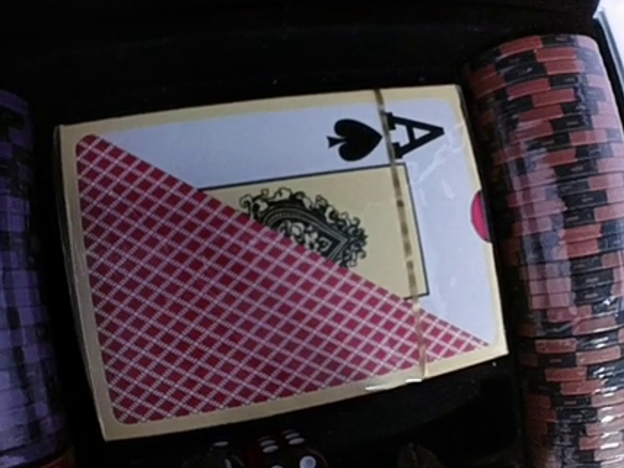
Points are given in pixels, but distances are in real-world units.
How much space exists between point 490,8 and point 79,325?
0.11 metres

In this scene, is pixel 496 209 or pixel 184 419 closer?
pixel 184 419

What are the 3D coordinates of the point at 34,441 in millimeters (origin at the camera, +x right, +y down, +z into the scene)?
(-49, 37, 77)

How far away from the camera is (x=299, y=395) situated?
0.10 meters

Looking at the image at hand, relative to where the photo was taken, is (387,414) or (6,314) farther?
(387,414)

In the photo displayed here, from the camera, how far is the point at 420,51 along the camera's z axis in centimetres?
10.9

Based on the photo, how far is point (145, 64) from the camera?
93mm

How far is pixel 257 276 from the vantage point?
0.10 m

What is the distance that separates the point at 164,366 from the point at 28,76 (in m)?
0.06

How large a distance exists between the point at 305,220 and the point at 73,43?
0.06m

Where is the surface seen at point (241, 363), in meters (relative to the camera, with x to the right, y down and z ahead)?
(-0.014, 0.025, 0.098)

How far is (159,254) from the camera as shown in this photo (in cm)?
9.6

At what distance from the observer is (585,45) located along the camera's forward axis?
0.11 m

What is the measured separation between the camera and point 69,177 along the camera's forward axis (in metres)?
0.09

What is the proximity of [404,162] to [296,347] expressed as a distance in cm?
4.5

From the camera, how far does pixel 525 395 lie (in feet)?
0.37

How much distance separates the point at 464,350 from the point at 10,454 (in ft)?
0.31

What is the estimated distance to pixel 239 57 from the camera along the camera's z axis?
0.10 metres

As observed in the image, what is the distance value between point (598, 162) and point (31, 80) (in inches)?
4.74

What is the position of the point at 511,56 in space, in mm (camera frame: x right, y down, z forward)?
(46, -41, 109)

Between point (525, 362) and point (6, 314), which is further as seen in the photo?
point (525, 362)
